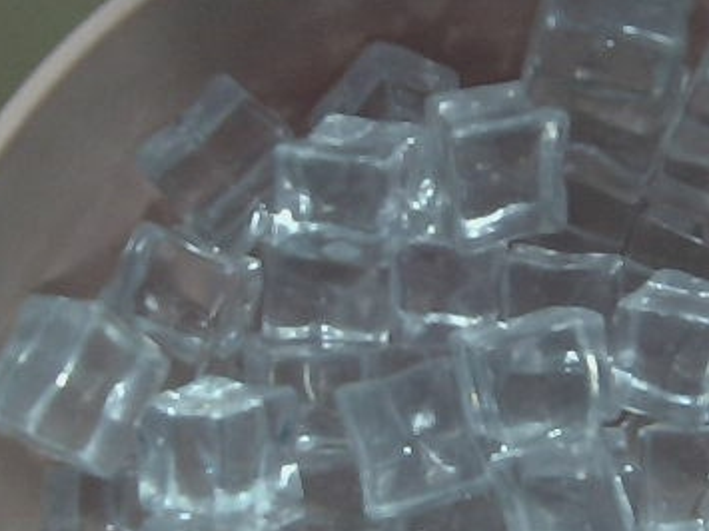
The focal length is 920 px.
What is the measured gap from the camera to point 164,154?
0.17 meters

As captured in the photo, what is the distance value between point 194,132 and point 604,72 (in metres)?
0.07

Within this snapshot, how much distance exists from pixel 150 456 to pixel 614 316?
9.0 centimetres

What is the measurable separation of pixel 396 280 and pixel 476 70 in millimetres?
42

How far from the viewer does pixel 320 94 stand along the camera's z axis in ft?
0.57

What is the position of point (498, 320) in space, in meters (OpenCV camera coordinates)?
(0.027, 0.010, 0.174)

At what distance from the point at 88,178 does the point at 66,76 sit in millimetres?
20

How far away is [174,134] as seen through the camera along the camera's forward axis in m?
0.17

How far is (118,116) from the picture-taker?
6.57 inches

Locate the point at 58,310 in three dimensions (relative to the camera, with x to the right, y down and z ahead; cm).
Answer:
(-5.3, 0.8, 17.2)

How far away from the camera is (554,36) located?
0.15m

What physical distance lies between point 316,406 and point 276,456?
0.01m

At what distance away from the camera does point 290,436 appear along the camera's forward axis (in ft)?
0.57

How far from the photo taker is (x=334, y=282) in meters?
0.17

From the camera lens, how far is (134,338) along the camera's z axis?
17.2cm

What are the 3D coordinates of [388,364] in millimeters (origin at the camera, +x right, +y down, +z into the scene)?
(6, 19, 175)

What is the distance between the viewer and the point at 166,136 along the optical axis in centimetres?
17.0

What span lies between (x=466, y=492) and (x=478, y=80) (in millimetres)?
77
